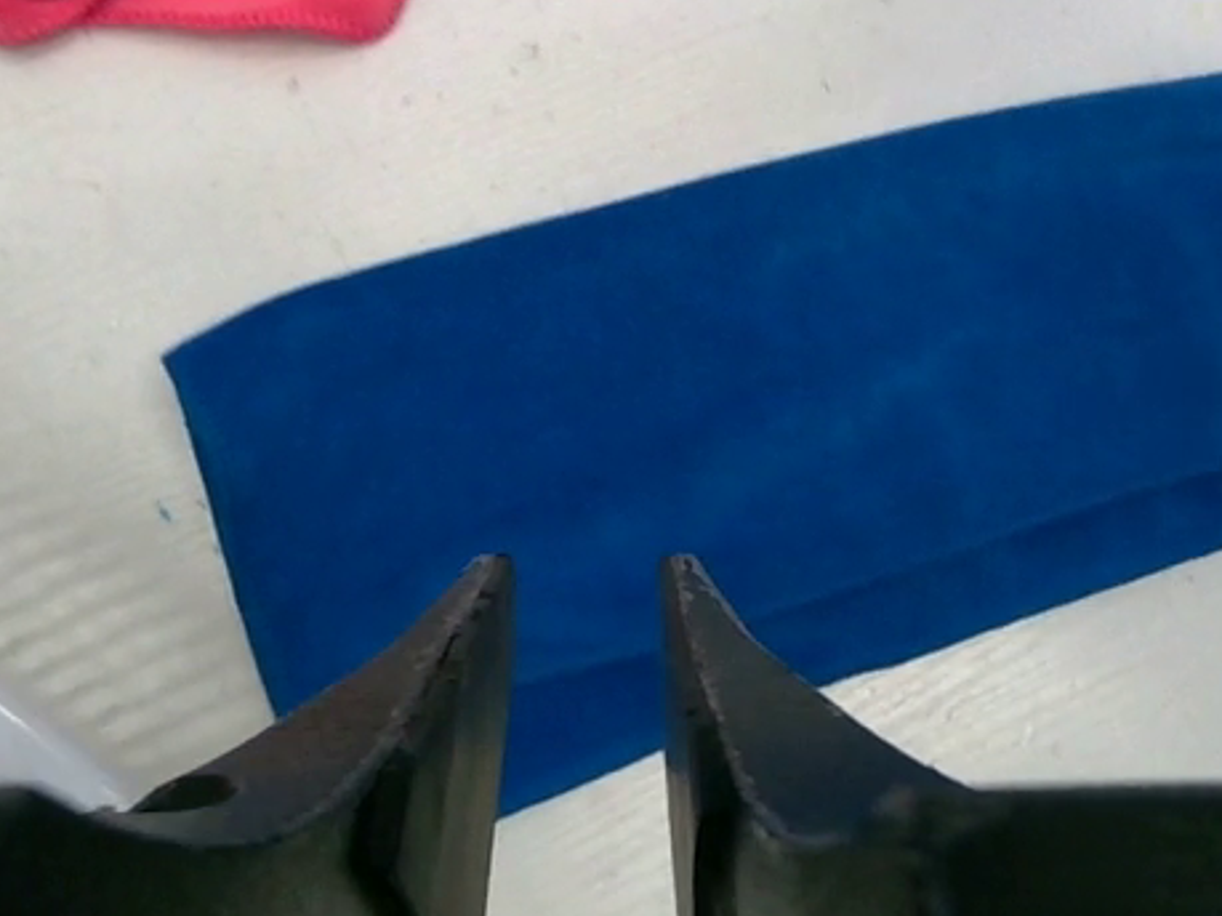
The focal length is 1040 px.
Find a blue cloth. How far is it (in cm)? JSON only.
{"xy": [943, 379], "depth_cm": 32.9}
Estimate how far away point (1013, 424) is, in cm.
33.0
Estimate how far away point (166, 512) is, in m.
0.293
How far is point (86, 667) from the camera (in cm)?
28.3
